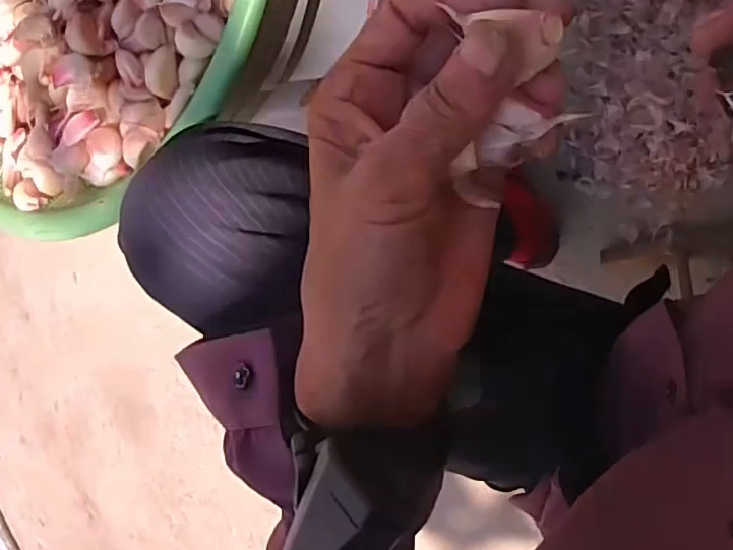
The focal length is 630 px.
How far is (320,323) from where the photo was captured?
0.685ft

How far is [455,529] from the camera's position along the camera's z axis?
34.23 inches

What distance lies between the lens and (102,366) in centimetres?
113.9

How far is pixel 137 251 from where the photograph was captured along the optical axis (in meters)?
0.312

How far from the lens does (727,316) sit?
0.303 meters

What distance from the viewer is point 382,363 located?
0.212 m

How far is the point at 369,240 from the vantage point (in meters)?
0.183

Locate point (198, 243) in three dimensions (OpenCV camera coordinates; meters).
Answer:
(-0.082, -0.014, 0.295)

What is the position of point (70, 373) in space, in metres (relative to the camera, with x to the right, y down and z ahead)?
(-0.631, 0.205, 1.193)

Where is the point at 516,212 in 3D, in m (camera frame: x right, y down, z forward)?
(0.151, -0.064, 0.620)

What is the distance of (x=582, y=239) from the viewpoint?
0.677 meters

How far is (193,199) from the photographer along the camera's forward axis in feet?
0.975
